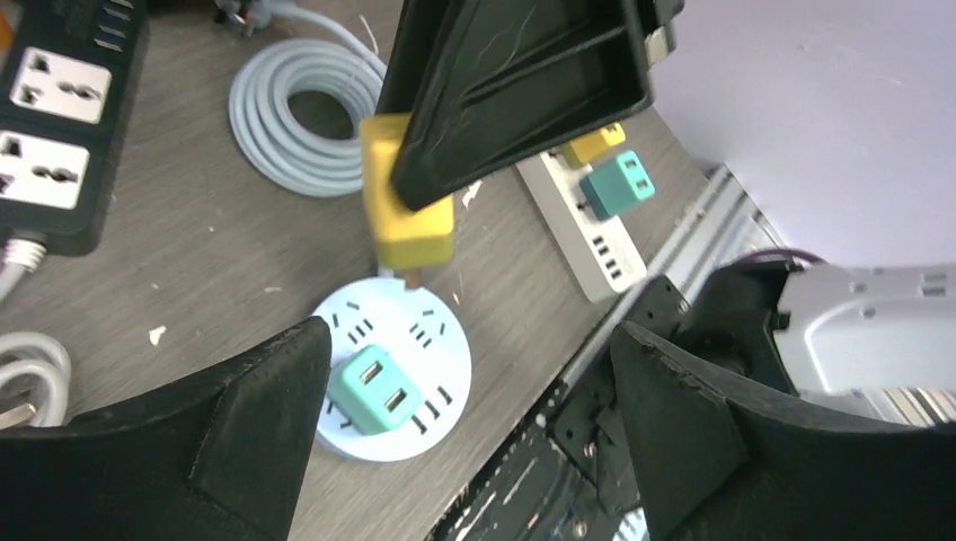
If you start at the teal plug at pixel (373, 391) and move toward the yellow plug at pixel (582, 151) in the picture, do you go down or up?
up
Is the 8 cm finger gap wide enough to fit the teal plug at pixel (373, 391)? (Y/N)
Y.
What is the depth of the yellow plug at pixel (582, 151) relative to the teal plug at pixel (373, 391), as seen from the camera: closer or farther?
farther
